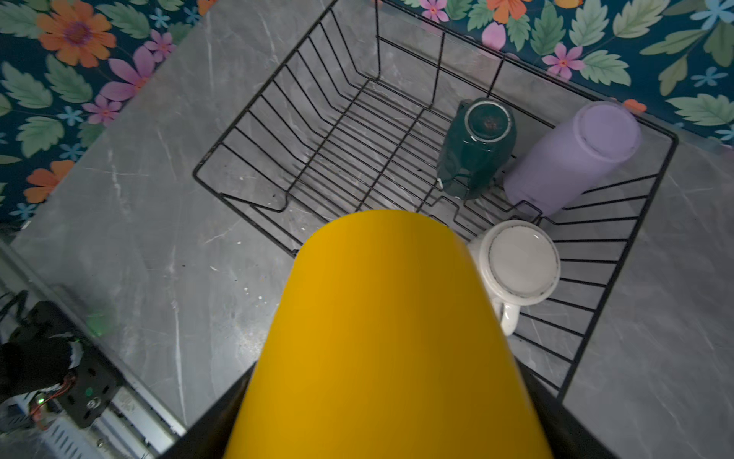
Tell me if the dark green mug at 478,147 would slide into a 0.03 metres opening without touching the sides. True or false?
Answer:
false
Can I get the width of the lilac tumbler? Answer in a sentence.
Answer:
The physical width of the lilac tumbler comes out to 0.068 metres.
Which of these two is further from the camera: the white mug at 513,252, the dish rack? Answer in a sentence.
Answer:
Of the two, the white mug at 513,252 and the dish rack, the farther is the dish rack.
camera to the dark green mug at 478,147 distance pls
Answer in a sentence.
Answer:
The z-distance from the camera to the dark green mug at 478,147 is 0.265 metres.
